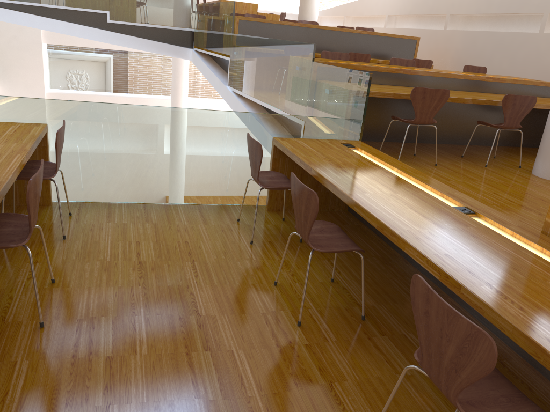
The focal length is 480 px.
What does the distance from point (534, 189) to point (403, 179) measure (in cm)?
171

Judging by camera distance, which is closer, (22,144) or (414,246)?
(414,246)

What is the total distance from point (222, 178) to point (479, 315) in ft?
7.02

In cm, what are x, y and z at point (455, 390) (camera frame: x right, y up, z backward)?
(52, -53, -137)

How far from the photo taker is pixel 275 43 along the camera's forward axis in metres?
5.60

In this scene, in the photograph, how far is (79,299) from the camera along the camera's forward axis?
2.41m

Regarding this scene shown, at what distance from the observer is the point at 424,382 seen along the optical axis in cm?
207

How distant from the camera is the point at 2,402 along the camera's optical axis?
1.74 meters

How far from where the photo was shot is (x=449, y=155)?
4.89 meters

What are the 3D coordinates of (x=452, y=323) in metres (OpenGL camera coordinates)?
(0.49, -0.33, -1.32)

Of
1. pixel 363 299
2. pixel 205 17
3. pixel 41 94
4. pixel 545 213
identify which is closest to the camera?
pixel 363 299

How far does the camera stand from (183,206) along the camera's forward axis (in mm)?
3806

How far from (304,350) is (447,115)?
4012 mm

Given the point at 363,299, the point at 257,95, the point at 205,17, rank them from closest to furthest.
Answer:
the point at 363,299, the point at 257,95, the point at 205,17

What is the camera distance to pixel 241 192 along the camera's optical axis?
12.8 ft

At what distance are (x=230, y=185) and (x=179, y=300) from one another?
1.53 meters

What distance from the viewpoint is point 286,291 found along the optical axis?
2.70 meters

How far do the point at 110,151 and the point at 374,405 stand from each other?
263cm

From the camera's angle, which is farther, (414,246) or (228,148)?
(228,148)

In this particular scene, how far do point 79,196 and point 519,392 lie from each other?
3.18 m

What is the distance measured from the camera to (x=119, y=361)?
2.00m

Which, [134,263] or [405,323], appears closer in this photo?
[405,323]

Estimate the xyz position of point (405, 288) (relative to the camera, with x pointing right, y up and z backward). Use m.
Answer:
(0.79, -0.50, -2.88)
